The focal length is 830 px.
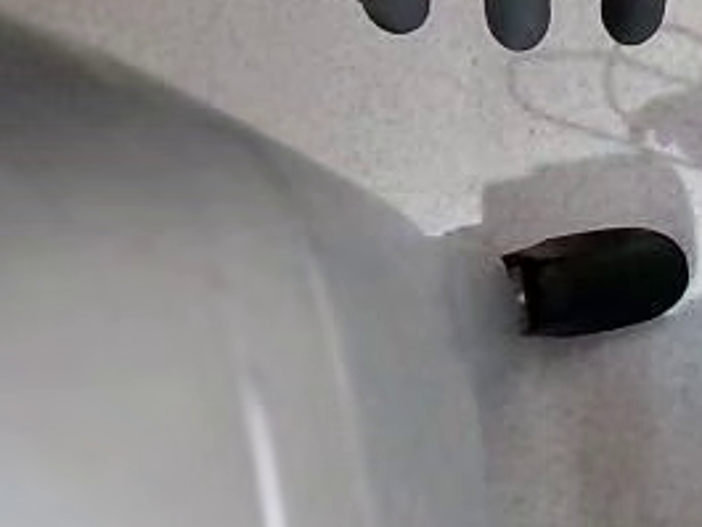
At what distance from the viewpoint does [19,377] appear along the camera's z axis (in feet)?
0.411

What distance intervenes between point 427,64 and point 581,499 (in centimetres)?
34.4

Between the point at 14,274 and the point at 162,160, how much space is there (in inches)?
1.54

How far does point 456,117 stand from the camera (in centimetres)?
61.9

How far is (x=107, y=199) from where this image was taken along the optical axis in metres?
0.149

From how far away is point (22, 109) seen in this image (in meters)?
0.154

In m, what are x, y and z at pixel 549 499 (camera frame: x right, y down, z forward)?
(0.147, 0.175, 0.606)

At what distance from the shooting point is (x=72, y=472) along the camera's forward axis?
12.4 cm

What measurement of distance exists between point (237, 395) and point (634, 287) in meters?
0.460

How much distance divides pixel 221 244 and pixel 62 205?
2.7cm

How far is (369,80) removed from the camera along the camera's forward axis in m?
0.638

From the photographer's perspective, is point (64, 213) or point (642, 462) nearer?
point (64, 213)

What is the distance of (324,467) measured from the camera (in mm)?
158

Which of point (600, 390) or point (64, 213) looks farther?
point (600, 390)

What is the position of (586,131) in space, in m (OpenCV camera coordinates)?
(0.172, -0.098, 0.589)

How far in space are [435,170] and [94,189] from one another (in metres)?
0.492

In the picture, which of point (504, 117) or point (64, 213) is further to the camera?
point (504, 117)

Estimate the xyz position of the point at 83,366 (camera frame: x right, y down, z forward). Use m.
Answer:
(-0.037, 0.015, 0.131)

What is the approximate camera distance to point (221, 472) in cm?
14.1

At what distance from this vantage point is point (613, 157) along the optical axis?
1.916ft

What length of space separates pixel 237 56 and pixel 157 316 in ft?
1.822
